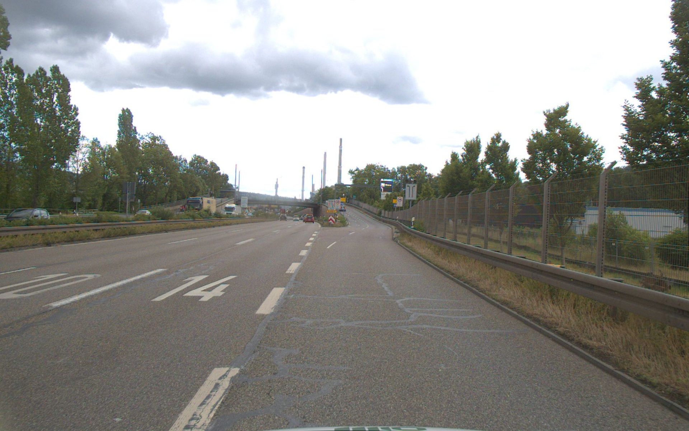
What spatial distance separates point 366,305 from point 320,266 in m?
7.07

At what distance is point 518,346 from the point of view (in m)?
6.67

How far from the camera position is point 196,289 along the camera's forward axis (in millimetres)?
11111

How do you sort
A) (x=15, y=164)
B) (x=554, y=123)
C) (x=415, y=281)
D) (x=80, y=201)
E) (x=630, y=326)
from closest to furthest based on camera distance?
1. (x=630, y=326)
2. (x=415, y=281)
3. (x=554, y=123)
4. (x=15, y=164)
5. (x=80, y=201)

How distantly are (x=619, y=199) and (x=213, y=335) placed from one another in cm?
635

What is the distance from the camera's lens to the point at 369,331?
737 centimetres

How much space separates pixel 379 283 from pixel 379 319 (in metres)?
4.27

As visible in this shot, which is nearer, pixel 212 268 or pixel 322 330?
pixel 322 330

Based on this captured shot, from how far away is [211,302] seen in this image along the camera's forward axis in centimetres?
940

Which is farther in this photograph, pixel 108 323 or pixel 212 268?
pixel 212 268

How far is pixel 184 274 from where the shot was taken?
13951mm

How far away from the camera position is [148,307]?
894 centimetres

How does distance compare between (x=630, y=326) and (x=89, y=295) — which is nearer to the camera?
(x=630, y=326)

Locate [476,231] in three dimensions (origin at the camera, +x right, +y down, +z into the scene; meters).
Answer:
(4.06, 0.59, 18.59)

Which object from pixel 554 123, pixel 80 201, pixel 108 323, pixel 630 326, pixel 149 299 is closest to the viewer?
pixel 630 326

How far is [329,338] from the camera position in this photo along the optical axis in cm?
691

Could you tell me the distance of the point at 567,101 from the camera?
62.6 ft

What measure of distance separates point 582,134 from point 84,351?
16.1 meters

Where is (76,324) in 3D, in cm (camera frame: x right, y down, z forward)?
(-362, 141, 766)

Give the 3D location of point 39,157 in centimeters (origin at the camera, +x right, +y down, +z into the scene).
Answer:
(-3850, -646, 7181)

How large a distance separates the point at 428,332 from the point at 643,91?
23.6 ft

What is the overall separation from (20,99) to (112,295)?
7235 cm

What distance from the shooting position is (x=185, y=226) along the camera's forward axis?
46.0 metres
